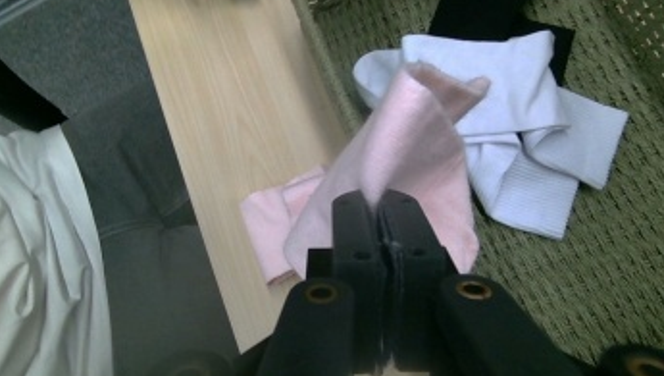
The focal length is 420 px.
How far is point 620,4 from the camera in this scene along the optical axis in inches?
13.86

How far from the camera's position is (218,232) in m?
0.390

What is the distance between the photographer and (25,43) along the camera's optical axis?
130.4cm

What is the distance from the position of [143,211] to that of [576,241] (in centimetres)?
46.3

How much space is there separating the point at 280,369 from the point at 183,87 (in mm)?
417

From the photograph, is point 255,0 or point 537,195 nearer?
point 537,195

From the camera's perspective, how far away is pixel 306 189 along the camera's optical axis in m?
0.373

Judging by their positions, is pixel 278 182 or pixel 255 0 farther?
pixel 255 0

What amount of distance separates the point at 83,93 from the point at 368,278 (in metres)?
1.407

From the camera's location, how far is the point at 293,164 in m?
0.390

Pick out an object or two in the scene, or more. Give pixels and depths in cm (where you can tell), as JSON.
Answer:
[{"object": "pink sock", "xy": [408, 151]}, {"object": "basket", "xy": [659, 249], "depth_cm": 32.2}]

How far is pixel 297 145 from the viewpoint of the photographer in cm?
39.2

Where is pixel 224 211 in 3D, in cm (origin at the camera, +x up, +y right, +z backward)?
(-2.2, -10.1, -39.3)

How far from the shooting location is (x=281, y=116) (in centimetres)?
40.0

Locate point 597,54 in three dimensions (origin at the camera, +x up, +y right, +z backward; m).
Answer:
(0.114, 0.228, -0.358)

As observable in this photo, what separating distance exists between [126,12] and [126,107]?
3.049 feet

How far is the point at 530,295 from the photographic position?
330mm

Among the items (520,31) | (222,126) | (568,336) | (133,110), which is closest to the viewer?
(568,336)
